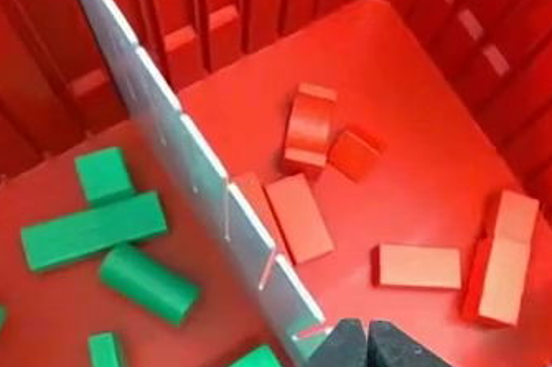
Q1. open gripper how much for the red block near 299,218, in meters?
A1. 0.031 m.

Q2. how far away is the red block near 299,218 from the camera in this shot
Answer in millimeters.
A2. 377 mm.

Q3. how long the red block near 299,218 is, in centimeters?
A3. 6.2 cm.

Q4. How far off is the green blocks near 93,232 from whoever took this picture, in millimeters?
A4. 357 mm.

